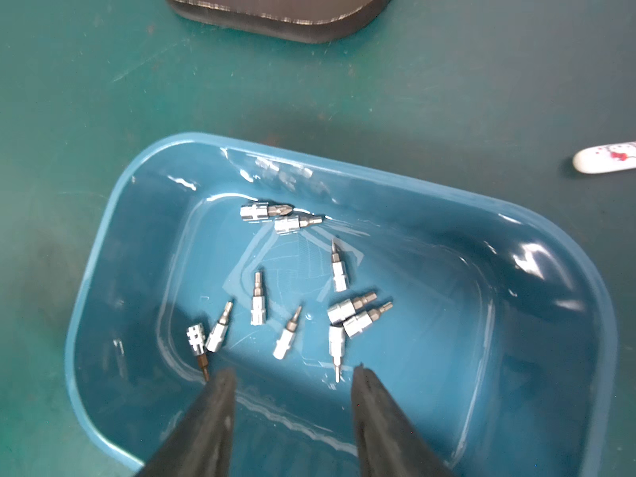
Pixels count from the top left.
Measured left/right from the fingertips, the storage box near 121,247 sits 4 inches to the left.
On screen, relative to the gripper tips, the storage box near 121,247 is higher.
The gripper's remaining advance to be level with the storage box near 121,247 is 3 inches.
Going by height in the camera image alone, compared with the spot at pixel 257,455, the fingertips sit higher.
